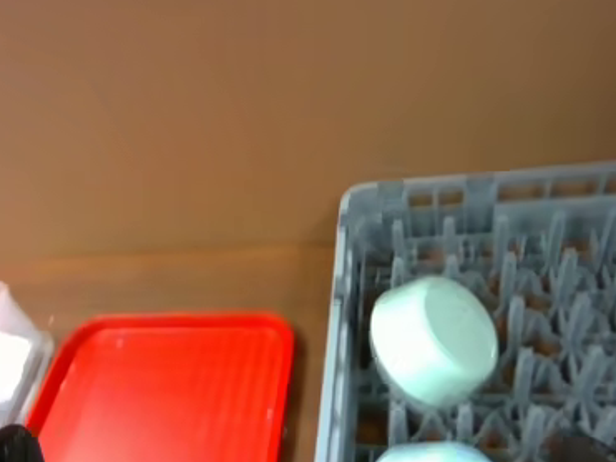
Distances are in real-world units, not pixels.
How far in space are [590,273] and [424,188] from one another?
7.58 inches

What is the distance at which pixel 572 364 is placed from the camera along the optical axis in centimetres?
50.8

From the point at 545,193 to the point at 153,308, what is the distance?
48.8 centimetres

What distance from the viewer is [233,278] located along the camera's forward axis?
2.294ft

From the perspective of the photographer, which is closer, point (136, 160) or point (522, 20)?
point (522, 20)

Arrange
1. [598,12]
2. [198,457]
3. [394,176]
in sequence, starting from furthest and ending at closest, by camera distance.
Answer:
[394,176] → [198,457] → [598,12]

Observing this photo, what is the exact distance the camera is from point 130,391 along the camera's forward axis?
602mm

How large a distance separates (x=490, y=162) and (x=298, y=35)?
23.9 cm

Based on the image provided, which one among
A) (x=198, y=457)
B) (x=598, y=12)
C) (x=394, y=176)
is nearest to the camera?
(x=598, y=12)

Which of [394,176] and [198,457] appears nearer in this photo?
[198,457]

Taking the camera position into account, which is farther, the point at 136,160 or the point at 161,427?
the point at 136,160

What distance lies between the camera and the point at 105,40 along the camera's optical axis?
0.523 m

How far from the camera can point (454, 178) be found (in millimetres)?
589

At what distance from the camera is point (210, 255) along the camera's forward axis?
0.739m

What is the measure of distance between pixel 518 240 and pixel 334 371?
0.284 m

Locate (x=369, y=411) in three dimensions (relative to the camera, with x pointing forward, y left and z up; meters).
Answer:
(0.527, -0.061, -0.179)

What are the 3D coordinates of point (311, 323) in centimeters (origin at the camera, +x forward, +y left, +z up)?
(62.3, -0.3, -10.7)

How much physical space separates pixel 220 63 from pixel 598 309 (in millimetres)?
445

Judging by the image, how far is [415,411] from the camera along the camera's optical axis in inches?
19.75

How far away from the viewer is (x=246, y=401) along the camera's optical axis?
563 mm

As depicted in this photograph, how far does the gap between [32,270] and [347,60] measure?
58.0 centimetres

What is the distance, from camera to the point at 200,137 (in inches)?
23.45

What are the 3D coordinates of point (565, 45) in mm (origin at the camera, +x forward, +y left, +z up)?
(477, -222, 159)
